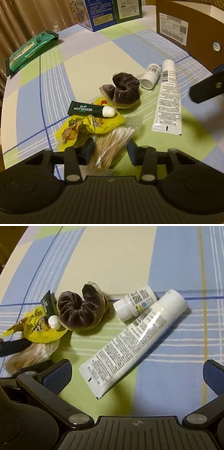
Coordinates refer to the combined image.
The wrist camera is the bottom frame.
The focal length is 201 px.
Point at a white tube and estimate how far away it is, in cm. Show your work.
Position in the image: (135, 339)
Opposite edges: (87, 385), (179, 294)
Span in the image = sqrt((179 - 87)^2 + (385 - 294)^2) = 129 px
Real span: about 13.9 cm
Distance from the camera = focal length * real span / span in the image = 201 * 13.9 / 129 = 21.7 cm
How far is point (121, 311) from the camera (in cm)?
22.3
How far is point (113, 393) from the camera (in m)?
0.198
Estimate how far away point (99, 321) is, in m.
0.234
